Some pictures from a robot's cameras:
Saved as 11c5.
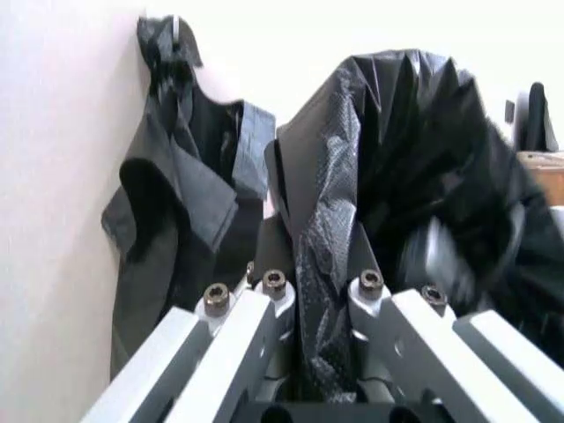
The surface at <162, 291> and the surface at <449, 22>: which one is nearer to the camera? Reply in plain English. The closer one is the surface at <162, 291>.
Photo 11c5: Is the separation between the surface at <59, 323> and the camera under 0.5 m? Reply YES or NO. YES.
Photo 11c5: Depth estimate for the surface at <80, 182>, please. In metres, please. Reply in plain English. The camera is 0.346 m from the surface at <80, 182>.
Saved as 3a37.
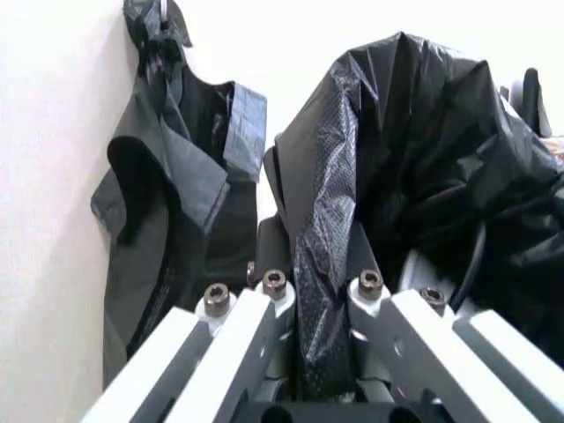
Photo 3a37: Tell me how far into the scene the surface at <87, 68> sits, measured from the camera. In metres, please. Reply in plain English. About 0.346 m.
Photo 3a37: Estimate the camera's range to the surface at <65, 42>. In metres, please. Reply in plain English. 0.330 m from the camera.
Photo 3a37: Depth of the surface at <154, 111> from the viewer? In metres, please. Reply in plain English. It's 0.343 m away.
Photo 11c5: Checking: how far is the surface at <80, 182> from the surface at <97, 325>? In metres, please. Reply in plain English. It comes to 0.137 m.
